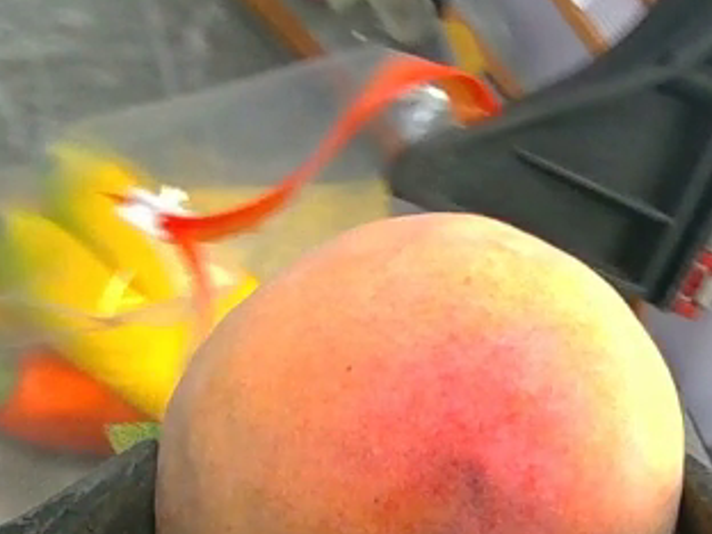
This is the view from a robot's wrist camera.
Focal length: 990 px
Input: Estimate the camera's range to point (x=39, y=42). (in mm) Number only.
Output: 514
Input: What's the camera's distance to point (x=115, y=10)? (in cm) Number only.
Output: 55.9
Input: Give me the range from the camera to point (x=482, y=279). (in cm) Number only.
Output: 11.6
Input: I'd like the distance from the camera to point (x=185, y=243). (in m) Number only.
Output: 0.265
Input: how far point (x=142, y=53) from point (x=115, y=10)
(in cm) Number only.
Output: 2.6
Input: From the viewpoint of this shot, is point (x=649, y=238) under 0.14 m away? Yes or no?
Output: No
